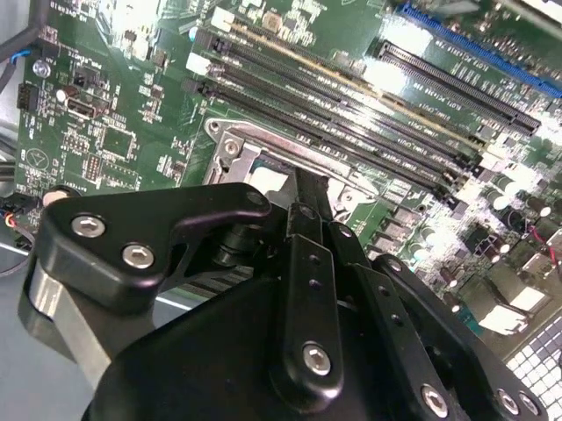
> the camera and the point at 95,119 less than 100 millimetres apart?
No.
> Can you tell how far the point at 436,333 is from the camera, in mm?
About 100 millimetres.
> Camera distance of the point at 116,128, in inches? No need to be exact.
About 7 inches.
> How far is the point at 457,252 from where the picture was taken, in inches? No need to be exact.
About 9 inches.
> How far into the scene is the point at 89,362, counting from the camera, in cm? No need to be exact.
About 7 centimetres.
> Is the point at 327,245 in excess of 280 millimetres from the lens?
No.
